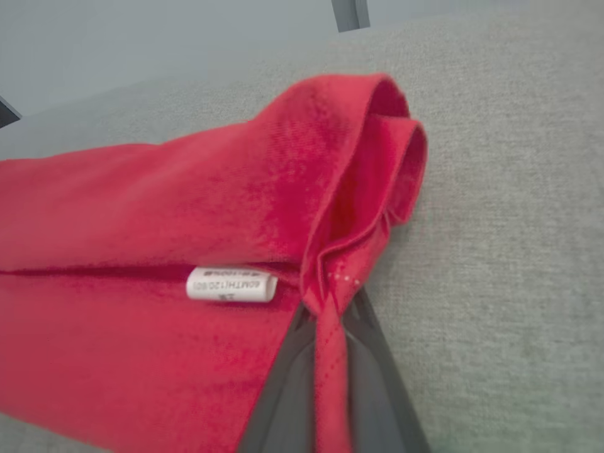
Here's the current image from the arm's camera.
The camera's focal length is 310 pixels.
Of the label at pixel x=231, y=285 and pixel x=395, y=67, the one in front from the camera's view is the label at pixel x=231, y=285.
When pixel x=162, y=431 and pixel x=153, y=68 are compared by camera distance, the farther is pixel x=153, y=68.
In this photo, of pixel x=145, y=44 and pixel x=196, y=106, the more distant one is pixel x=145, y=44.
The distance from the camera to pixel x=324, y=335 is 7.2 centimetres.
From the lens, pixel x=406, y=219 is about 10.4 centimetres away.
